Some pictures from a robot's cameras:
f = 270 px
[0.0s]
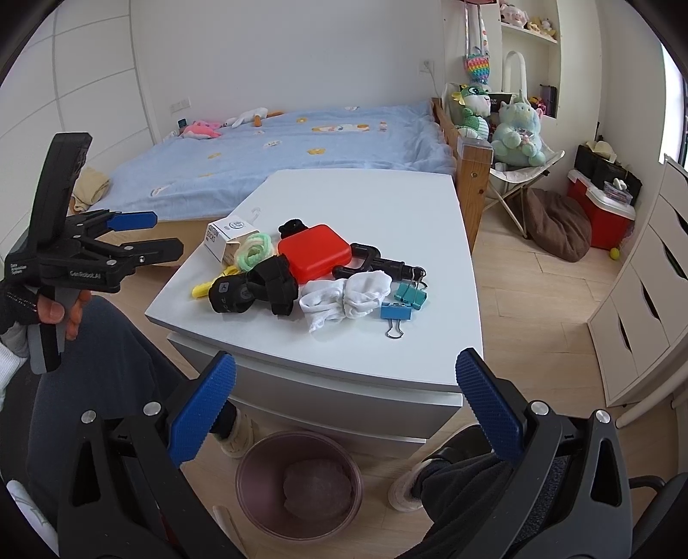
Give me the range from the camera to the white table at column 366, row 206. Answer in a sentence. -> I'd say 0.354 m.
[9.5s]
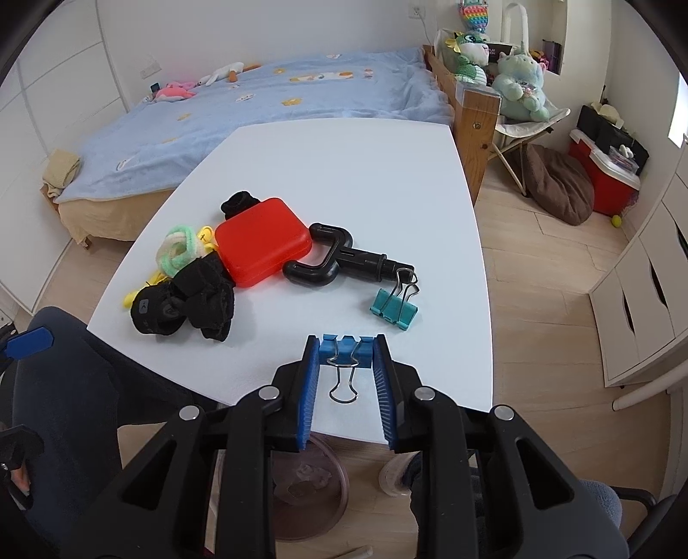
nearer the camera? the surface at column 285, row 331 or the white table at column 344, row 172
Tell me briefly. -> The surface at column 285, row 331, I think.
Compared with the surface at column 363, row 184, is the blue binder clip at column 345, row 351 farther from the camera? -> no
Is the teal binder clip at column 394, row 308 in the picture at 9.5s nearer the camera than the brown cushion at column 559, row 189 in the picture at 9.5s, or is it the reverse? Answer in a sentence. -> It's the teal binder clip.
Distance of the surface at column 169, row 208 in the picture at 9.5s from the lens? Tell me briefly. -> 0.256 m or so.
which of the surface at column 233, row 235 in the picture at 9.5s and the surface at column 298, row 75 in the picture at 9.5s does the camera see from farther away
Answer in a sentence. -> The more distant is the surface at column 298, row 75 in the picture at 9.5s.
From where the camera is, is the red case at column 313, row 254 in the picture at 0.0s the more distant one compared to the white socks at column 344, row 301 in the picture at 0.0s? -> yes
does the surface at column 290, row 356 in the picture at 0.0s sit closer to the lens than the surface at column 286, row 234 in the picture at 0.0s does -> yes
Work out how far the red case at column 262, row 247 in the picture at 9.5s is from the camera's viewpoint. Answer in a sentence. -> The red case at column 262, row 247 in the picture at 9.5s sits about 0.173 m away.
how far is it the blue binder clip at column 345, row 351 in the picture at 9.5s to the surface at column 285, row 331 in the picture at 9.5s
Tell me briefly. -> About 0.053 m apart.
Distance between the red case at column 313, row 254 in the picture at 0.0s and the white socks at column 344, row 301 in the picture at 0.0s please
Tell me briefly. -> About 0.077 m.
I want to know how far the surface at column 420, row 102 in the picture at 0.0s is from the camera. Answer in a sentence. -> It's roughly 1.179 m from the lens.
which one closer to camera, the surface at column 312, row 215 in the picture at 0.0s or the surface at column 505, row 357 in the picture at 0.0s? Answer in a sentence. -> The surface at column 312, row 215 in the picture at 0.0s is the nearer one.
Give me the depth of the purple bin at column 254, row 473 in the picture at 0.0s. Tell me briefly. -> Maybe 0.365 m.
